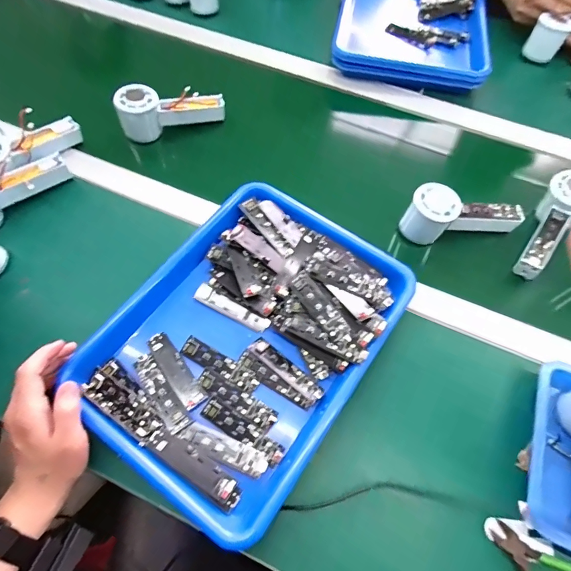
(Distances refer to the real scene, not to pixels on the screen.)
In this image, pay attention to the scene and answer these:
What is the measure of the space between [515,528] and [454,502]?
0.182ft

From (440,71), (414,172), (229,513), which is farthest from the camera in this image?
(414,172)

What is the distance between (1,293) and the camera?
1.502 ft

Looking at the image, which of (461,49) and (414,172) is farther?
(414,172)

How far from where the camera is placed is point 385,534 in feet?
1.309

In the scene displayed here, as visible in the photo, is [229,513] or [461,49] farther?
[461,49]

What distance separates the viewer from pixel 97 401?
0.378 metres

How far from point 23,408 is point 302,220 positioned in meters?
0.347

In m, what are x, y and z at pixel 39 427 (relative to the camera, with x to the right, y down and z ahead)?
(-0.215, 0.124, 0.332)

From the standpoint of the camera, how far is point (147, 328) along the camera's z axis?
0.437 m

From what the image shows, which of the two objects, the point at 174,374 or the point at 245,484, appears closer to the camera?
the point at 245,484

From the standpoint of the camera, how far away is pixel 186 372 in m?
0.405

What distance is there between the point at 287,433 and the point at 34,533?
0.792ft

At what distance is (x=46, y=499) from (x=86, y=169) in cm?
40.9

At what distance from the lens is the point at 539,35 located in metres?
0.658

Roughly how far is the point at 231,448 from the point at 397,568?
0.207 meters

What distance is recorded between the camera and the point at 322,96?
1000mm

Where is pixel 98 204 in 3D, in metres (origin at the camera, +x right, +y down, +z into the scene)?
(-0.274, -0.119, 0.556)

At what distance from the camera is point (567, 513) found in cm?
35.9

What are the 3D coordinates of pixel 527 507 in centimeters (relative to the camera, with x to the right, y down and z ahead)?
(22.6, 20.7, 35.3)

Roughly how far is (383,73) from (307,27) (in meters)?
0.380

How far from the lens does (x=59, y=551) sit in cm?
33.9

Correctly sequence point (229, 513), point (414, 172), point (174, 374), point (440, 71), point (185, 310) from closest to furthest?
point (229, 513) < point (174, 374) < point (185, 310) < point (440, 71) < point (414, 172)
